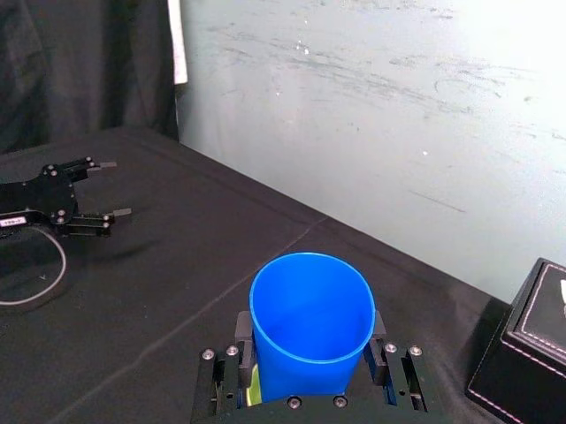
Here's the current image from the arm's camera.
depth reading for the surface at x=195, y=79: 1097 millimetres
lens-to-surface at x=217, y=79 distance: 1023 millimetres
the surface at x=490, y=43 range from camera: 546 millimetres
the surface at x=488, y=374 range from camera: 297 millimetres
